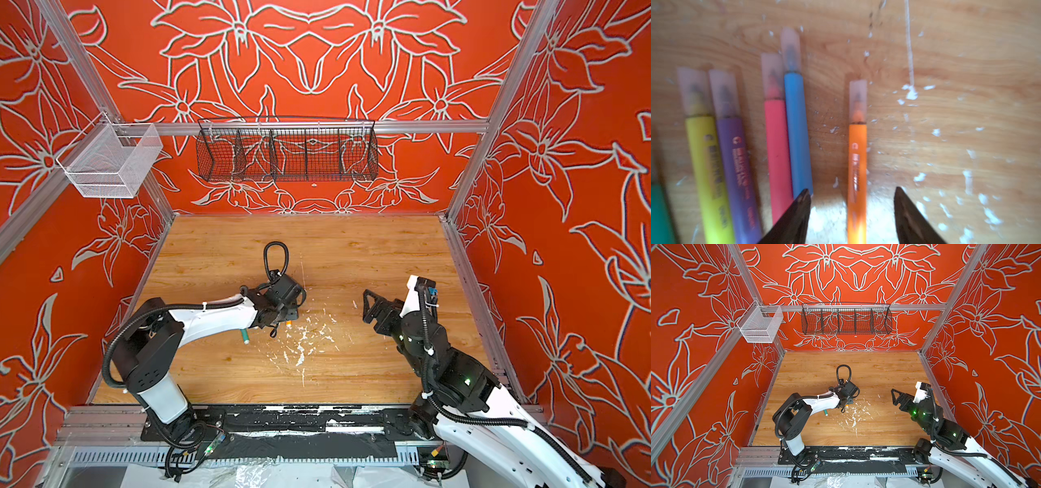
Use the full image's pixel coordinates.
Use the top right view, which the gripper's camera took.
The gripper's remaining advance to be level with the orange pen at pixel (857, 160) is 0.025 m.
